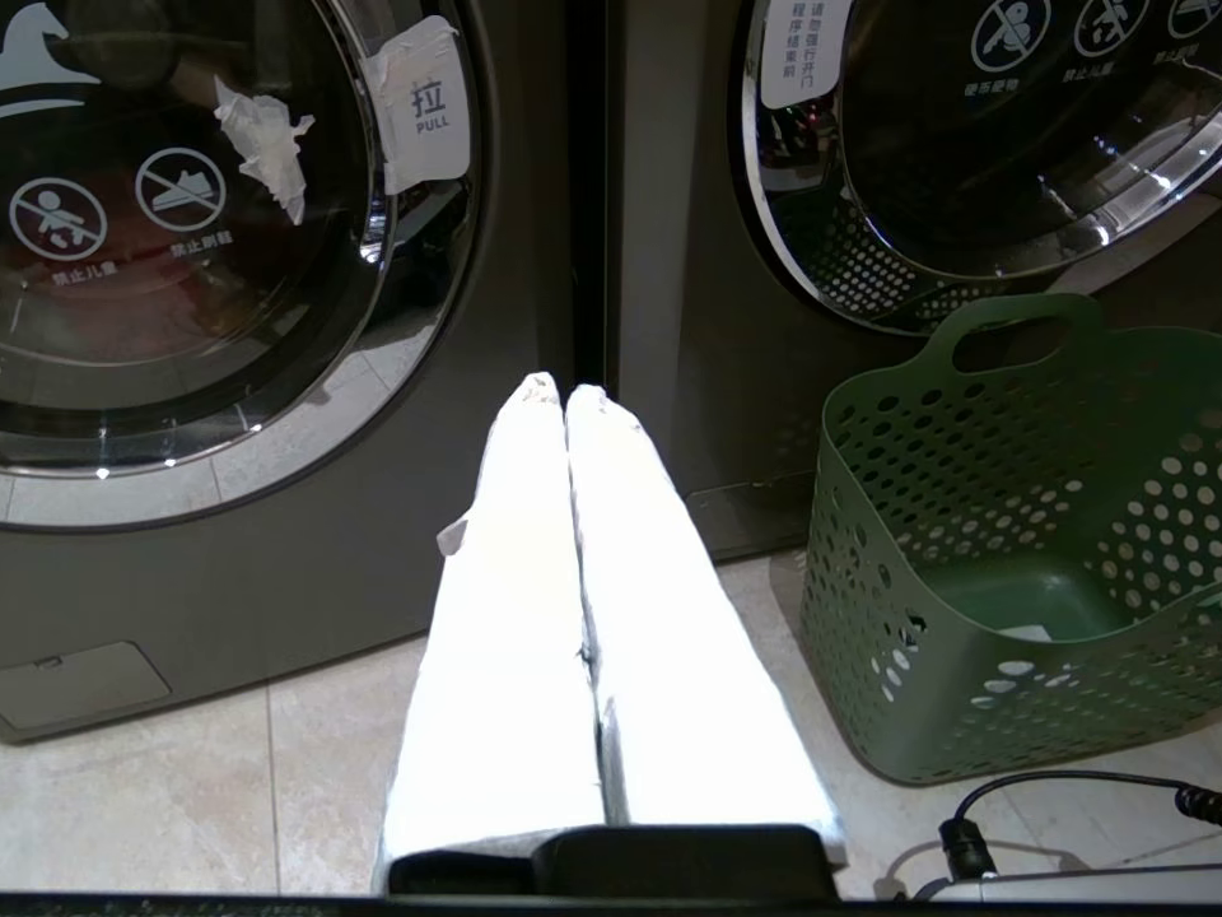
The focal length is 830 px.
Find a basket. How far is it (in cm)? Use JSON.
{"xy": [1046, 549], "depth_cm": 87.8}
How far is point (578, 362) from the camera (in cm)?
76.2
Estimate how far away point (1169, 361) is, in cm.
71.5
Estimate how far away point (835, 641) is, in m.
0.741
